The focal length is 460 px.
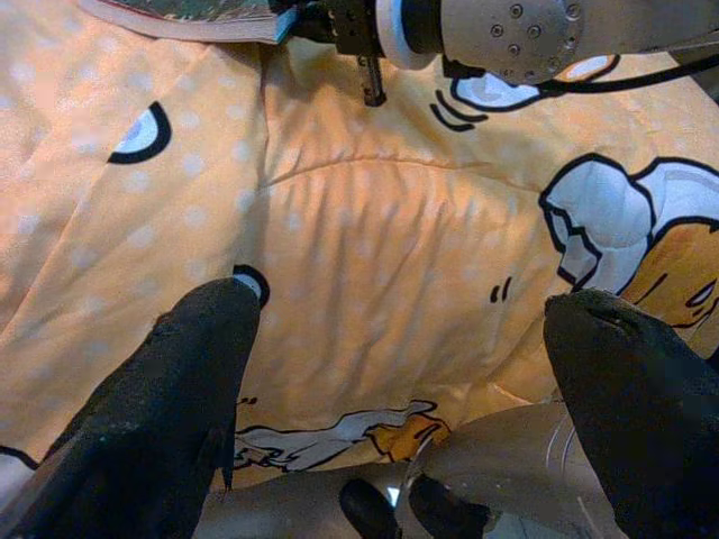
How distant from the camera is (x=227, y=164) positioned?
23.6cm

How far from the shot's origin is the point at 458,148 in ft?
1.042

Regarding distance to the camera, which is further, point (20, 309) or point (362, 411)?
point (362, 411)

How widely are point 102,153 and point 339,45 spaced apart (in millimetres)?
134

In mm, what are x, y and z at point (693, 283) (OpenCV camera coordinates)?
(288, 9, 402)

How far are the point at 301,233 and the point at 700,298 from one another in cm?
37.4

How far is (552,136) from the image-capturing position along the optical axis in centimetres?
34.6

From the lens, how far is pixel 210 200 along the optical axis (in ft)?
0.757

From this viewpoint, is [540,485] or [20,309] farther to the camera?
[540,485]

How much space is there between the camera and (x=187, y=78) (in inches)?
9.72

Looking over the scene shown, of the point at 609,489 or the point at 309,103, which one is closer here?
the point at 609,489

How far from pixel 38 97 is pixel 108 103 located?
36 millimetres

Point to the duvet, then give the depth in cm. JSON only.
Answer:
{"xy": [371, 258], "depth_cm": 29.1}

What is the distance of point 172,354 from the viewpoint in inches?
2.68

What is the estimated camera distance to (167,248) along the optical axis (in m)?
0.224

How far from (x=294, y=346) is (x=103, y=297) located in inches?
5.01

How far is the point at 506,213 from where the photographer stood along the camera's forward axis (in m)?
0.312

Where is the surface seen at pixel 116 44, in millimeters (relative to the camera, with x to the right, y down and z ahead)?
(-141, -129, 257)
